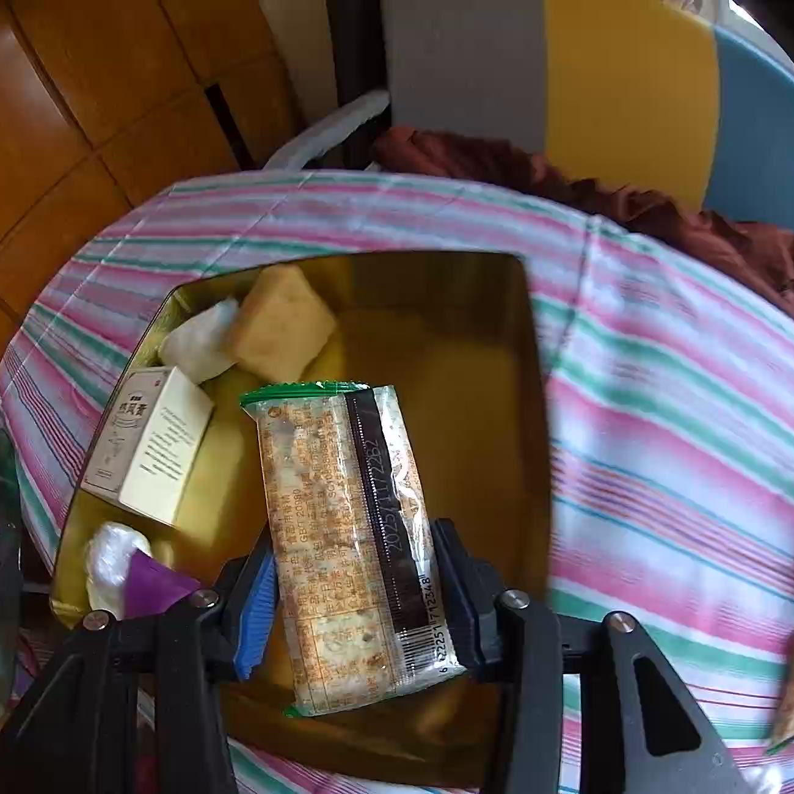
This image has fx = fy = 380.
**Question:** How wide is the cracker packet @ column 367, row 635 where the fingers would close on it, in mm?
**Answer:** 44

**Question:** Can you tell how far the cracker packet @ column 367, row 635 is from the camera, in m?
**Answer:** 0.09

